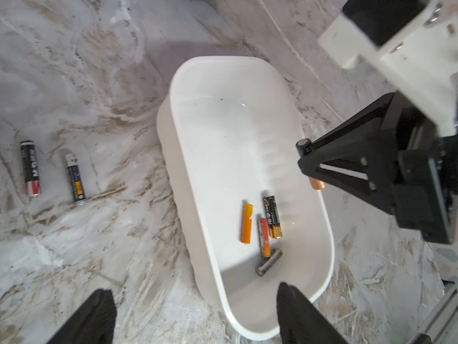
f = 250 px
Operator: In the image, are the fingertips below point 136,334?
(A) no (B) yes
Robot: A
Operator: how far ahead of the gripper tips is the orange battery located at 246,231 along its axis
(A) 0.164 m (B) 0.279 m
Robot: A
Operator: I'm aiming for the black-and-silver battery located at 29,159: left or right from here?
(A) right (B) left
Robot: B
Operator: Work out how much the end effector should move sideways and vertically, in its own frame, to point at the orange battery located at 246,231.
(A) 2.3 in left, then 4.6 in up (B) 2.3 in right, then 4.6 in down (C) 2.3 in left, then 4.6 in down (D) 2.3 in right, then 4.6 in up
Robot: B
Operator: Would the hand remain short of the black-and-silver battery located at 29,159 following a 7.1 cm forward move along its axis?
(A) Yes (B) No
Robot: A
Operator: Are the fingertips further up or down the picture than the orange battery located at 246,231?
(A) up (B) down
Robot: B
